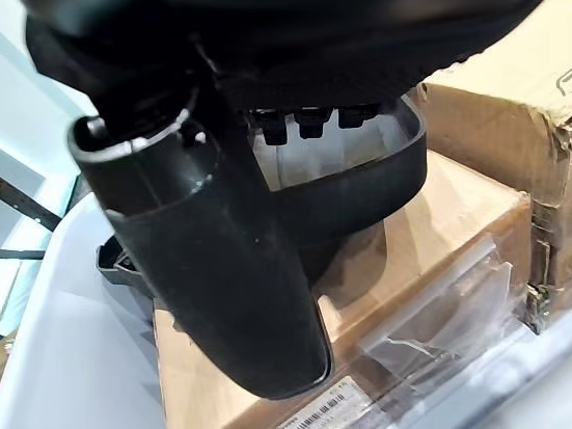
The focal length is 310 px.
**Question:** What's the depth to the spot at (462,132)?
**Answer:** 0.229 meters

**Question:** Tell me how far into the scene the spot at (402,81) sits, measured from the camera.
**Answer:** 0.060 meters

**Question:** Farther one, the spot at (25,328) or the spot at (413,79)?
**Answer:** the spot at (25,328)

**Question:** Report the depth value at the spot at (164,285).
**Answer:** 0.061 meters

**Question:** The spot at (535,143) is less than 0.14 meters from camera, true? Return a boolean.
**Answer:** false

**Question:** I want to know how far the spot at (538,108) is from the camera.
**Answer:** 0.176 meters

